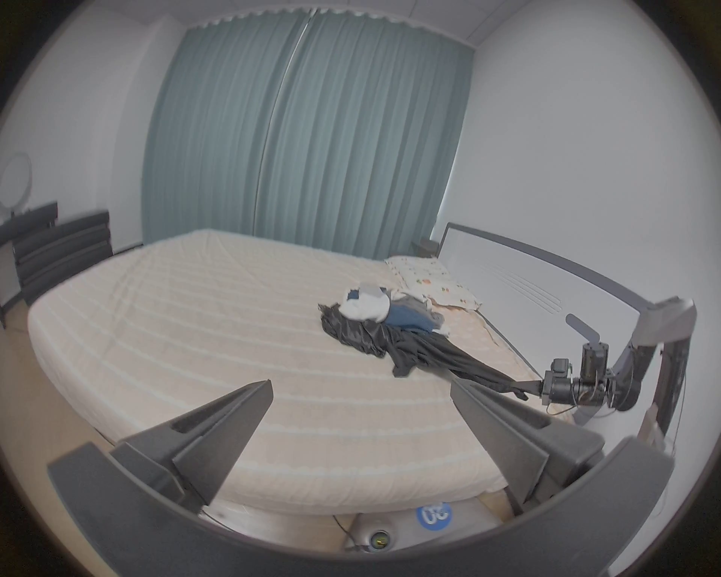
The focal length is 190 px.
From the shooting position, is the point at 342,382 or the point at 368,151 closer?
the point at 342,382

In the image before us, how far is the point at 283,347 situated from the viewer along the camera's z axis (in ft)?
1.625

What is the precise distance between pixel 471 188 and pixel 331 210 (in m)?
1.190

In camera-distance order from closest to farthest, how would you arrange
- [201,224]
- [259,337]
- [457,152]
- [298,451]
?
1. [298,451]
2. [259,337]
3. [457,152]
4. [201,224]

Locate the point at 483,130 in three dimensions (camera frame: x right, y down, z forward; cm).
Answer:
(95.6, -121.4, 108.1)

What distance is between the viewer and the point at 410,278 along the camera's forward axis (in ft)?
3.598

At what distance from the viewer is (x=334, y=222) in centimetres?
173.7

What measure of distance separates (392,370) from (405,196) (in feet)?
5.411

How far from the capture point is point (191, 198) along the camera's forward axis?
4.924 feet

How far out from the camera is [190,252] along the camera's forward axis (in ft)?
2.882

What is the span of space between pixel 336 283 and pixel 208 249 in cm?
82.4

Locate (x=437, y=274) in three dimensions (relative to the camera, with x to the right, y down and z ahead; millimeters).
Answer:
(496, -86, 1197)

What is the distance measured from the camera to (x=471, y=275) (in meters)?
1.099

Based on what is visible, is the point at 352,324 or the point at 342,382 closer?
the point at 342,382

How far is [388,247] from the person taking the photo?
6.259 ft

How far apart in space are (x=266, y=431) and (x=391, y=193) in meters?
1.855

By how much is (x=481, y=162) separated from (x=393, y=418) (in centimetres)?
163.2

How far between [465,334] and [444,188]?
4.893ft

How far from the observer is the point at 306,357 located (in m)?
0.486

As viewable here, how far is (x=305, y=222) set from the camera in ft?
5.647

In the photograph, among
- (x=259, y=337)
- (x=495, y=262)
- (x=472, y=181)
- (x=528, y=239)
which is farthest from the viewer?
(x=472, y=181)

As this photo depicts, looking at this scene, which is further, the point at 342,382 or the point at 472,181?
the point at 472,181

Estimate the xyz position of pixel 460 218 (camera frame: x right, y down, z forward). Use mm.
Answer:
(775, -539, 1355)
